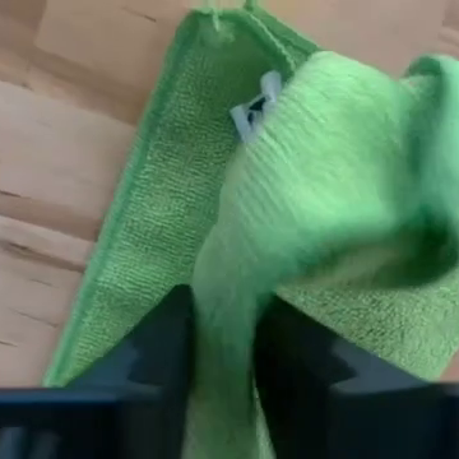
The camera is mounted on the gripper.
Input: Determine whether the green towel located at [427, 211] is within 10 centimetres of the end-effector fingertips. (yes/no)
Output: yes
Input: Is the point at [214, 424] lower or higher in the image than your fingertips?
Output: lower
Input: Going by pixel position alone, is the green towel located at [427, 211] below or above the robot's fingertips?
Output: above
